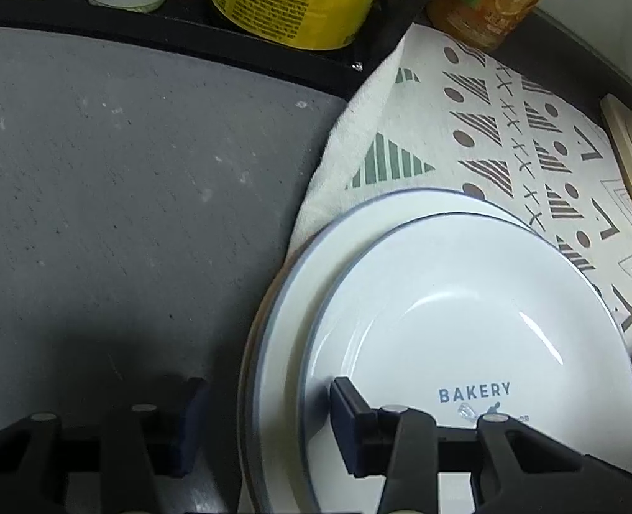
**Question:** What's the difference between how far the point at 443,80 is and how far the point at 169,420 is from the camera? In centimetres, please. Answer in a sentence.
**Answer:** Subtracting the depth of the point at 169,420 from that of the point at 443,80 gives 23.1 centimeters.

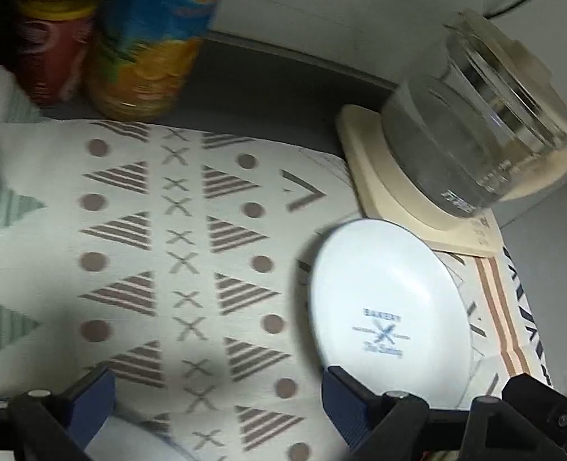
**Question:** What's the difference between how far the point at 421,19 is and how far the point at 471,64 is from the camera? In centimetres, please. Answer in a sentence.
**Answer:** Subtracting the depth of the point at 471,64 from that of the point at 421,19 gives 10.0 centimeters.

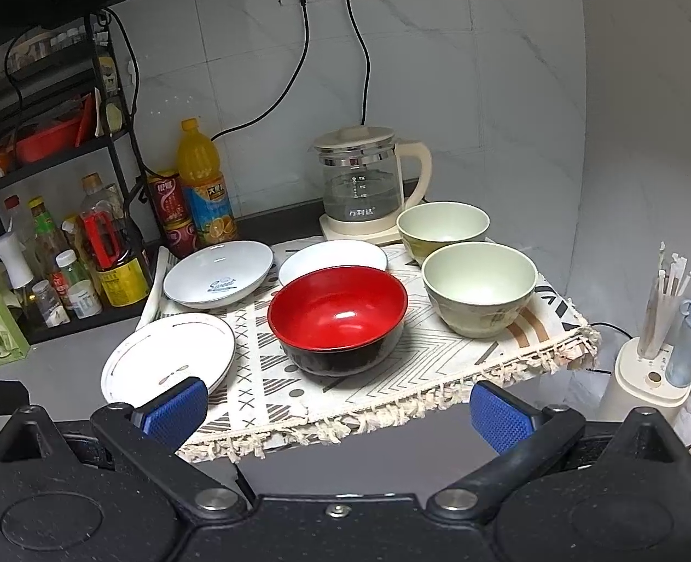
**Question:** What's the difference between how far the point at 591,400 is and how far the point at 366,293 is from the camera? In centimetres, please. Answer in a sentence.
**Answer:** Subtracting the depth of the point at 366,293 from that of the point at 591,400 gives 39.8 centimeters.

